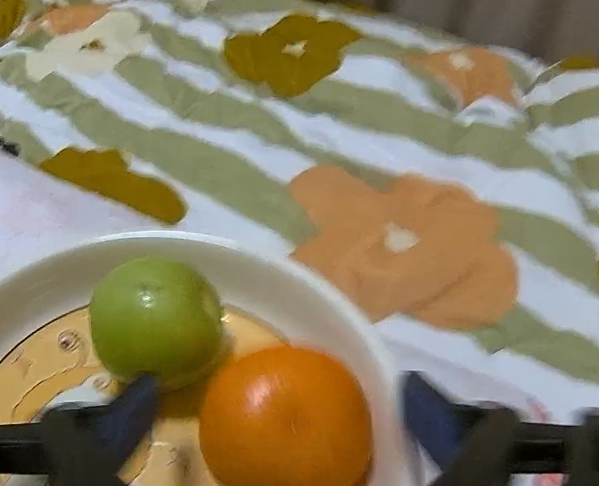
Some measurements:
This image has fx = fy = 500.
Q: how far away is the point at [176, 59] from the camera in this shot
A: 83.2 centimetres
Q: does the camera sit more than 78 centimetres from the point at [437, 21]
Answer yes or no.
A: Yes
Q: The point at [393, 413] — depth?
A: 16.8 centimetres
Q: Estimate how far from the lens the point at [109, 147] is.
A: 66.3 centimetres
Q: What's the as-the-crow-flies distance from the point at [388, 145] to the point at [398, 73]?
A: 14.8 centimetres
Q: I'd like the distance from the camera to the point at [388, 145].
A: 65.6 centimetres
